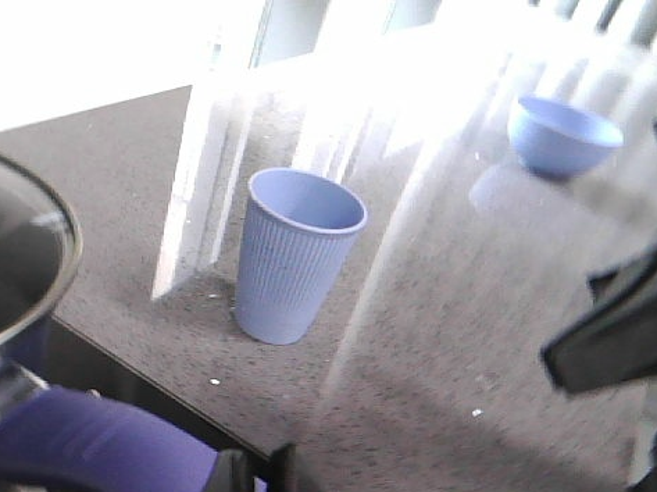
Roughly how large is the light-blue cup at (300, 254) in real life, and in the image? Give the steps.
Physical span ≈ 12.4 cm
Edge pixels: (289, 341), (311, 173)
Span in pixels = √((311 − 289)² + (341 − 173)²) = 169 px
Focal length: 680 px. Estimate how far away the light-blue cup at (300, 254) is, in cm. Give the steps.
Distance from the camera = focal length × physical span / span in pixels = 680 × 12.4 / 169 = 49.9 cm
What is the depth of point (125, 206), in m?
0.61
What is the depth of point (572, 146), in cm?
91.4
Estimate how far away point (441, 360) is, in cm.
54.3
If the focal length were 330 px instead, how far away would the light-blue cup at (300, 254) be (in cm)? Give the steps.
Distance from the camera = focal length × physical span / span in pixels = 330 × 12.4 / 169 = 24.2 cm
